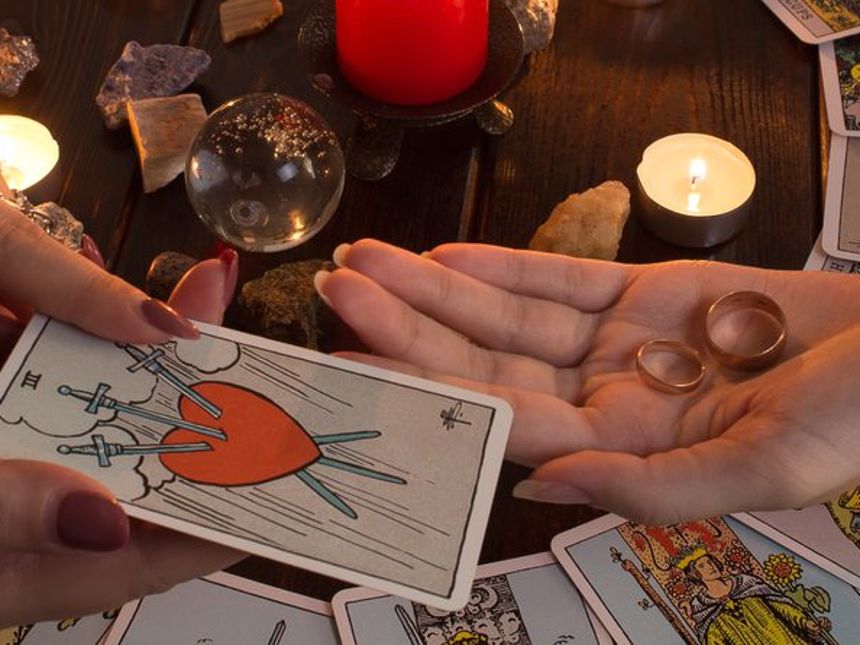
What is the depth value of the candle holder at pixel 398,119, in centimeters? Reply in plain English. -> The candle holder at pixel 398,119 appears at a camera distance of 55.8 centimeters.
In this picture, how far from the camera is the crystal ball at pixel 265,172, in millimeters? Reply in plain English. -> The crystal ball at pixel 265,172 sits 550 millimeters from the camera.
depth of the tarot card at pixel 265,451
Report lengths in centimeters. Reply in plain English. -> The estimated depth of the tarot card at pixel 265,451 from the camera is 48.9 centimeters.
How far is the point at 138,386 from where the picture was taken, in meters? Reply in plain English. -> The point at 138,386 is at a depth of 0.497 meters.
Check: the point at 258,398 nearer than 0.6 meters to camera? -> Yes.
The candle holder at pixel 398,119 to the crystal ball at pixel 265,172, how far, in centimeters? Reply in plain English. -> The direct distance between the candle holder at pixel 398,119 and the crystal ball at pixel 265,172 works out to 4.2 centimeters.
